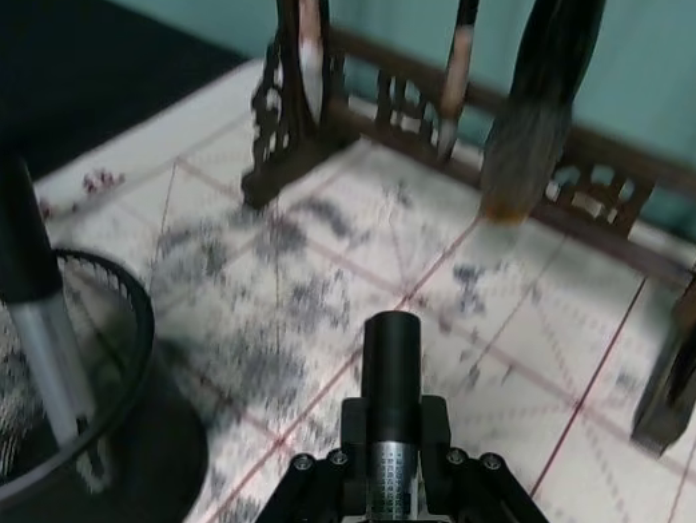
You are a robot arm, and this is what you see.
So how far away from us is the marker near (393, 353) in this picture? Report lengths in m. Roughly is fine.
Around 0.16 metres.
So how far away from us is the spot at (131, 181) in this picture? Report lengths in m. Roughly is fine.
Around 0.35 metres.
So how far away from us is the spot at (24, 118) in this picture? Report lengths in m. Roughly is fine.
Around 0.40 metres.
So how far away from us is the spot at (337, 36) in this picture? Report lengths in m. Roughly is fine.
Around 0.26 metres.
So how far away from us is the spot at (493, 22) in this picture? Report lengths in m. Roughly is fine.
Around 0.32 metres.
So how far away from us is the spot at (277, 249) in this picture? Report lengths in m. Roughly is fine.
Around 0.31 metres.
